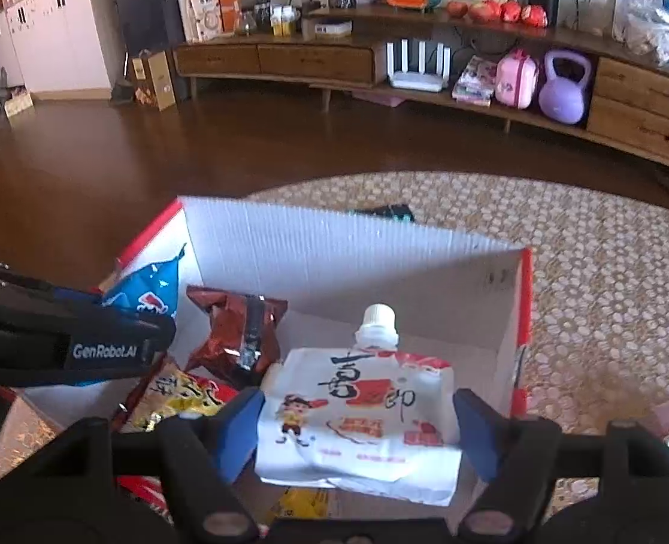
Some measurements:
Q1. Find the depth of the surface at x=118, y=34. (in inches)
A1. 92.8 inches, roughly.

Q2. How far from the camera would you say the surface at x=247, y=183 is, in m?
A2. Roughly 1.581 metres from the viewpoint.

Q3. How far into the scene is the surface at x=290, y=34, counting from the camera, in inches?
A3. Around 71.1 inches.

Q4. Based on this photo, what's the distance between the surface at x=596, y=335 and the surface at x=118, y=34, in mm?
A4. It's about 3055 millimetres.

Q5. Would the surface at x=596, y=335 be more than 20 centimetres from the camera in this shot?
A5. Yep.

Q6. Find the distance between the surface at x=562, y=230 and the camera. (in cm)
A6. It's roughly 45.2 centimetres from the lens.

